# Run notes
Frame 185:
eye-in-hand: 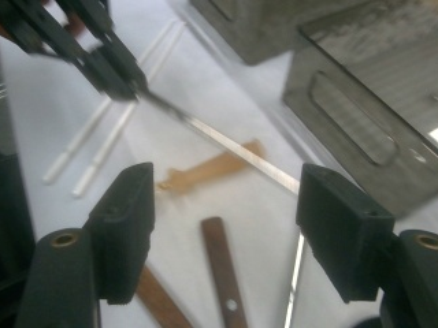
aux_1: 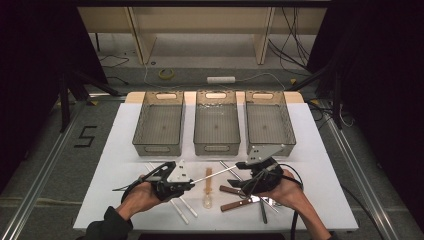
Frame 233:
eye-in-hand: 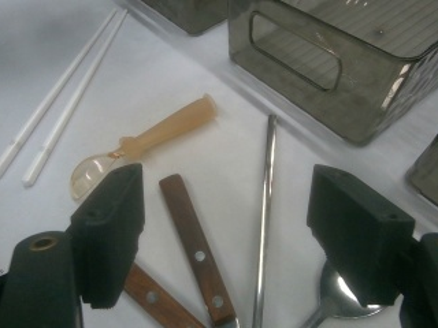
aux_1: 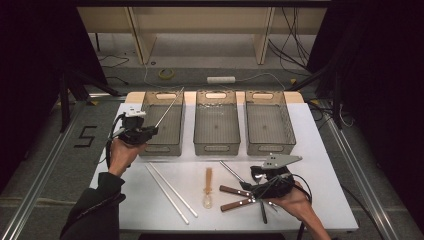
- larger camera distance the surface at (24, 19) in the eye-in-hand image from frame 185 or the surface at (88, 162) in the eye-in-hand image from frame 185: the surface at (88, 162) in the eye-in-hand image from frame 185
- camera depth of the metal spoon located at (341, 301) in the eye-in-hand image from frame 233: 16.1 cm
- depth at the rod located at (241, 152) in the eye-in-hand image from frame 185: 25.5 cm
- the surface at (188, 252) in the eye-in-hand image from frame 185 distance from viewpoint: 21.6 cm
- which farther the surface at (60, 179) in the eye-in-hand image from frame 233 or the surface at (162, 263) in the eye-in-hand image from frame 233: the surface at (60, 179) in the eye-in-hand image from frame 233
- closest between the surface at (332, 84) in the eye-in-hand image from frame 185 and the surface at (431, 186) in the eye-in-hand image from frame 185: the surface at (431, 186) in the eye-in-hand image from frame 185
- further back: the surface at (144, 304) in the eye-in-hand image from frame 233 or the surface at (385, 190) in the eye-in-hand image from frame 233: the surface at (385, 190) in the eye-in-hand image from frame 233
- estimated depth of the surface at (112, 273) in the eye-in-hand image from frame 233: 6.9 cm
